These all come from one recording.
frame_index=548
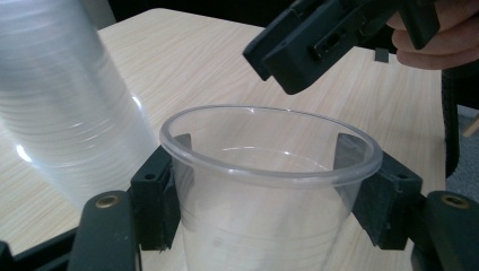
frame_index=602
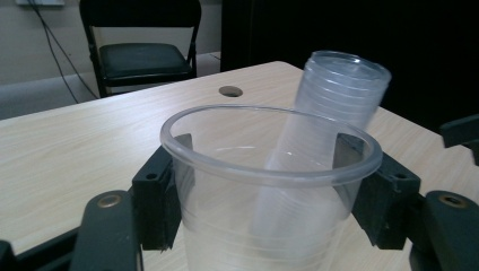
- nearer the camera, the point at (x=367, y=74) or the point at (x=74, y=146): point at (x=367, y=74)
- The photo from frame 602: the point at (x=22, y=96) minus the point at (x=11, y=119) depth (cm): 82.6
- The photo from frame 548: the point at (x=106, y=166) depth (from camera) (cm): 14.0
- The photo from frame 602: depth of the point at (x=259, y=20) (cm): 141.7
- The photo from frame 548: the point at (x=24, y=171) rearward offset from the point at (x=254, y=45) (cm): 9.5
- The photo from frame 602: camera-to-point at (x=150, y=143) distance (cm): 34.5
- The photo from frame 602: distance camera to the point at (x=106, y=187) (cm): 27.9
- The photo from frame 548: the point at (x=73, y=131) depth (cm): 12.2
